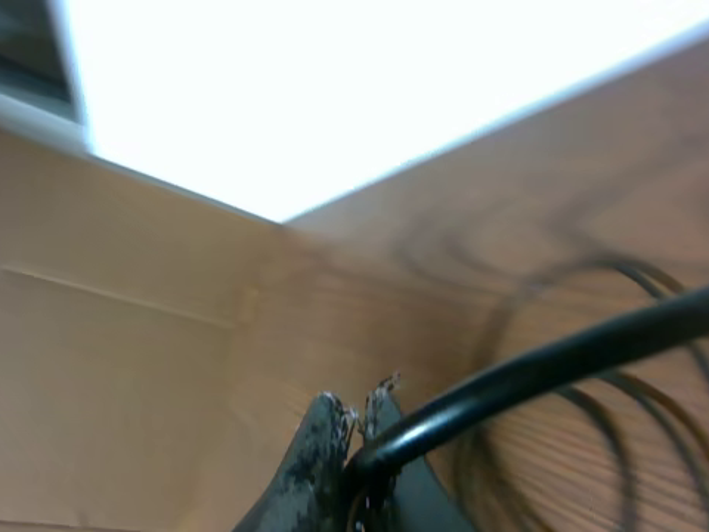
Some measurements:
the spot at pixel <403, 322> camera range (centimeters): 43.3
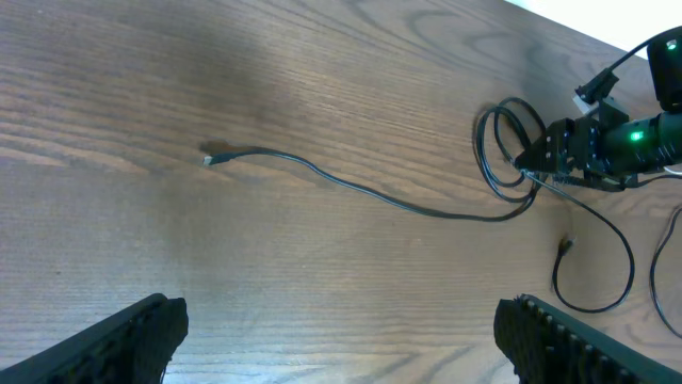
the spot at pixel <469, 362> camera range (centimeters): 41.3
